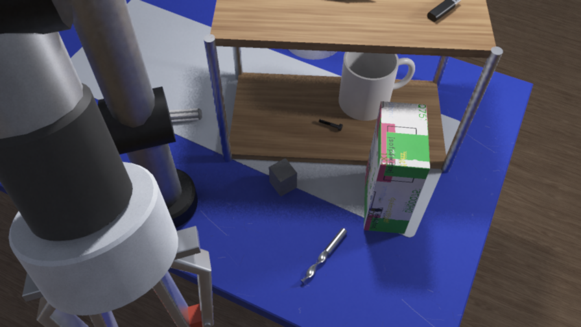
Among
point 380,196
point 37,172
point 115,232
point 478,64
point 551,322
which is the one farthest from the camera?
point 478,64

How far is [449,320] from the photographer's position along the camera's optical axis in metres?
0.711

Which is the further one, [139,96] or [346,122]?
[346,122]

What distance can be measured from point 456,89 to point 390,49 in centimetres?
33.7

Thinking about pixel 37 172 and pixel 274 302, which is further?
pixel 274 302

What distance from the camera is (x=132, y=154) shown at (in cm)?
66.0

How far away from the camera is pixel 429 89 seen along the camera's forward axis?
918 mm

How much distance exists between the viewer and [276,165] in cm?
79.4

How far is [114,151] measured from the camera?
28.7cm

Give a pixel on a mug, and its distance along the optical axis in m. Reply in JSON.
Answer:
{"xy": [367, 91], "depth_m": 0.821}

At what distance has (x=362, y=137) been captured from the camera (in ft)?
2.823

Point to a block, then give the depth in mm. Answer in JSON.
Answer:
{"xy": [283, 177], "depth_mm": 782}

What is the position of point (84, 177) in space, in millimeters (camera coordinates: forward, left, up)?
(267, 100, -7)

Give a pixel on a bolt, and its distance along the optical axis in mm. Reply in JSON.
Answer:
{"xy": [331, 124], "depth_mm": 864}

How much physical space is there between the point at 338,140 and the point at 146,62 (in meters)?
0.374

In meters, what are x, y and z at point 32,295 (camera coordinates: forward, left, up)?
(0.323, 0.152, -0.078)

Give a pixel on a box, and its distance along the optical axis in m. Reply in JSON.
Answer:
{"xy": [396, 166], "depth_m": 0.644}

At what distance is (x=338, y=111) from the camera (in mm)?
890

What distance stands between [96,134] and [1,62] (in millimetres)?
56

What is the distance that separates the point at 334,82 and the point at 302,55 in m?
0.089

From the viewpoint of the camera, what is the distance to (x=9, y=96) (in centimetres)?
23.3
